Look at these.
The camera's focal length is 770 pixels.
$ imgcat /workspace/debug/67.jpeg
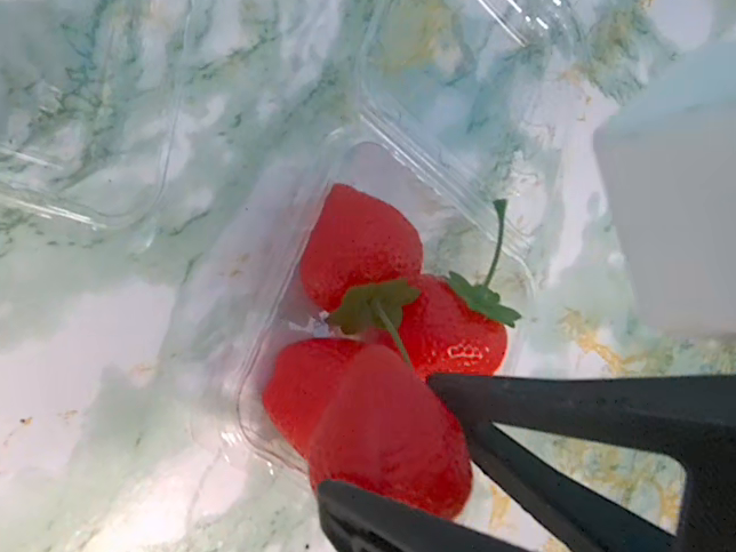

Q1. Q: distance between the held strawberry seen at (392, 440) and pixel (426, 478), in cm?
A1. 1.1 cm

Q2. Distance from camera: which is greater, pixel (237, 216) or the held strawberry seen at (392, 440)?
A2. Pixel (237, 216)

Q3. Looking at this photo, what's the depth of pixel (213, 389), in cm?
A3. 24.4 cm

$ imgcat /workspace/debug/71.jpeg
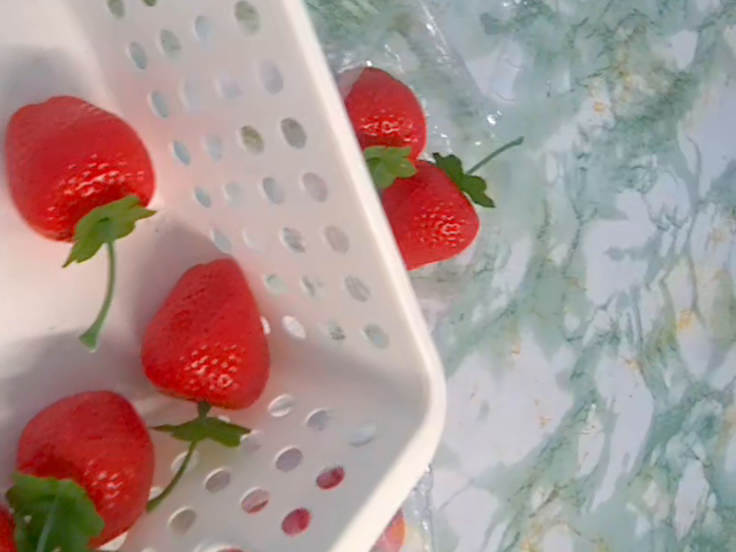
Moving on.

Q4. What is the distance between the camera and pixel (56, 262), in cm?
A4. 21.8 cm

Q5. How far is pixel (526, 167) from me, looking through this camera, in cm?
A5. 41.9 cm

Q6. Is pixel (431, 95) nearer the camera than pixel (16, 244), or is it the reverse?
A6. Pixel (16, 244)

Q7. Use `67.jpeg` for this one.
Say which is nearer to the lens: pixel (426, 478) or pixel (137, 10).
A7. Pixel (426, 478)

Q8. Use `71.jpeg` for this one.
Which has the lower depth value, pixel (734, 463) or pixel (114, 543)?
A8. Pixel (114, 543)

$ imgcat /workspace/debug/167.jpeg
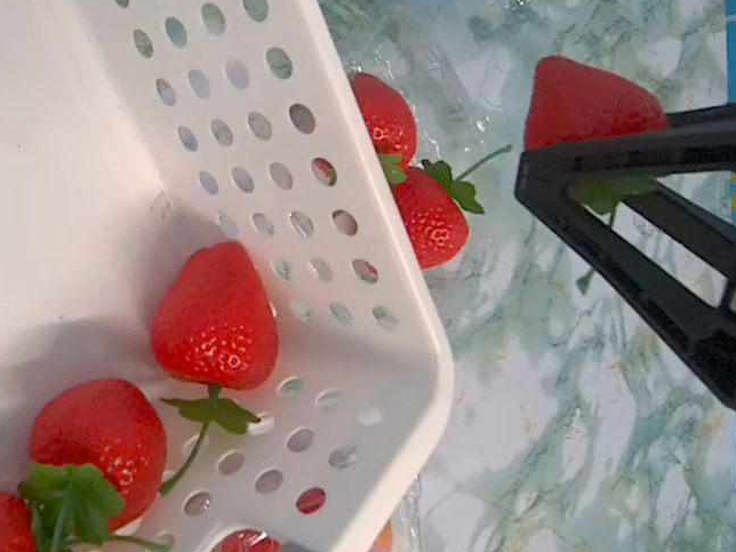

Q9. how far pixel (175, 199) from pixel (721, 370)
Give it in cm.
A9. 15.7 cm

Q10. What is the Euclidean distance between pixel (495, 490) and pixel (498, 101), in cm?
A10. 18.2 cm

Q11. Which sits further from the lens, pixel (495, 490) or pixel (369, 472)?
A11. Pixel (495, 490)

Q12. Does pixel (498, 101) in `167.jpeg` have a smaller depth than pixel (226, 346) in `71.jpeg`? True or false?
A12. False

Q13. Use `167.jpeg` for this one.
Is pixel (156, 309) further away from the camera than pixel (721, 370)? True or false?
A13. True

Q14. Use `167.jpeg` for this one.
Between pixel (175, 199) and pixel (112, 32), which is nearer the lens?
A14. Pixel (112, 32)

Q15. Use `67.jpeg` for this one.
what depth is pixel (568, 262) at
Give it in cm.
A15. 35.7 cm

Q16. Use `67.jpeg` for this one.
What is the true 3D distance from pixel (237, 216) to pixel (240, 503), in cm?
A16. 8.7 cm

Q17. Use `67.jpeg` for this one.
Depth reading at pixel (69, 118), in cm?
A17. 20.9 cm

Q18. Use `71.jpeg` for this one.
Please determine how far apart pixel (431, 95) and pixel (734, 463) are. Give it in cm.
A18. 40.5 cm

